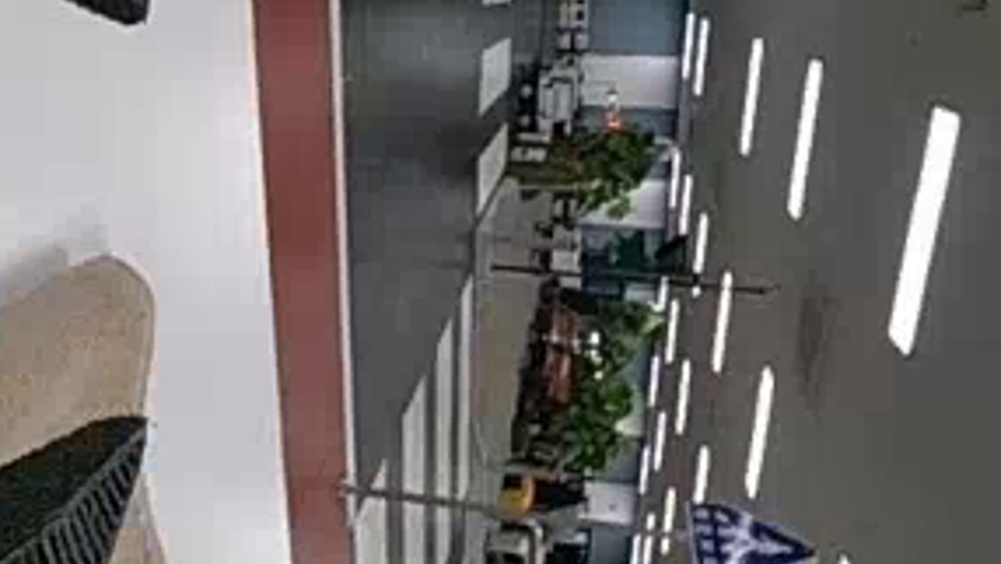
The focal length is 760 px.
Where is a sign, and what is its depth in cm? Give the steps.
Pixel: (754, 555)
Edge pixels: (694, 546), (806, 546)
Size in pixels = 806 - 694 = 112 px
Actual size ~ 47.1 cm
Distance = focal length * actual size / size in pixels = 760 * 47.1 / 112 = 319.6 cm
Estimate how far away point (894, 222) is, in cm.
424.0
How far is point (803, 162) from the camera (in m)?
6.024
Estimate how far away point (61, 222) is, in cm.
33.8
